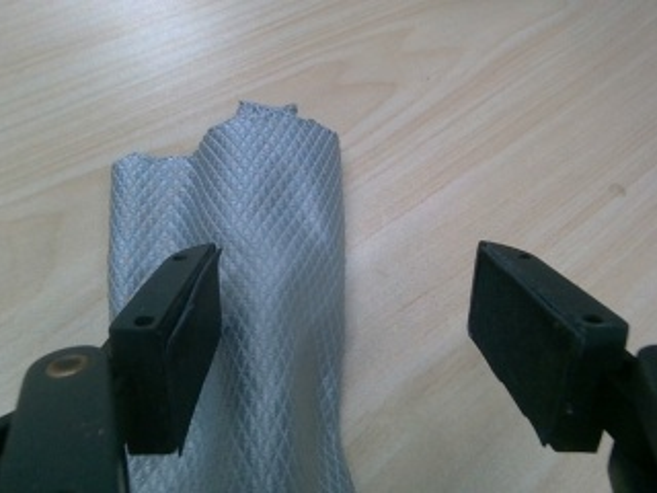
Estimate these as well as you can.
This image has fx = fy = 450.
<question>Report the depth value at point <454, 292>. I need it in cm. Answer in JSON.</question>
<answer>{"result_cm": 14.5}</answer>
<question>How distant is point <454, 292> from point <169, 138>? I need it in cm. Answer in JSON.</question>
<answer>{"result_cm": 11.2}</answer>
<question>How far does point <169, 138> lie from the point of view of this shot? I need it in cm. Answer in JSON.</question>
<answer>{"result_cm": 15.7}</answer>
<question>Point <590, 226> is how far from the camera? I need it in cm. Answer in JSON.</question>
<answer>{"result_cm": 16.4}</answer>
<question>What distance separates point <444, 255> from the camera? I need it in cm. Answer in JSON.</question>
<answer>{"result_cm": 15.1}</answer>
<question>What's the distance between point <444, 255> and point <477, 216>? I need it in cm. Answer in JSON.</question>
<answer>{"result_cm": 2.1}</answer>
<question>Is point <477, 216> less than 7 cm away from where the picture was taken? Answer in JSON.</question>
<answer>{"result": false}</answer>
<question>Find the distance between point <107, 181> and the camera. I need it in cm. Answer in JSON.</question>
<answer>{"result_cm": 14.6}</answer>
